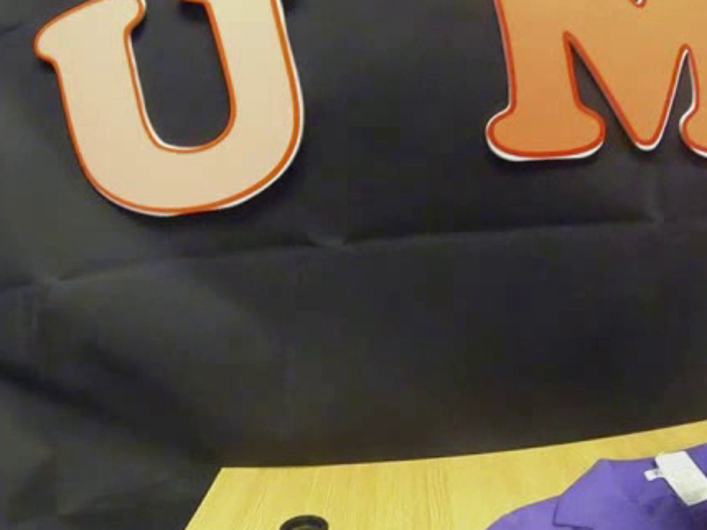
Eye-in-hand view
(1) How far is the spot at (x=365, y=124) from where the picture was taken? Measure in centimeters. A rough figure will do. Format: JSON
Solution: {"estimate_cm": 55}
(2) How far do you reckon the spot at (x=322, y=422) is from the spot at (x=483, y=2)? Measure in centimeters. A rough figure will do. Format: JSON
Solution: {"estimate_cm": 61}
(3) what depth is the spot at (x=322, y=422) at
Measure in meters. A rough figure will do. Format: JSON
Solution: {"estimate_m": 0.67}
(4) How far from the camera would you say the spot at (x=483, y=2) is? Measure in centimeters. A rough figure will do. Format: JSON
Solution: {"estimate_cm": 49}
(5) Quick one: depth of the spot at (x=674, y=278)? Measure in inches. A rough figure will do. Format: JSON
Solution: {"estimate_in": 22}
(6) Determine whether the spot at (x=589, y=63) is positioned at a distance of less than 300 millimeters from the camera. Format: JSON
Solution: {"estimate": false}
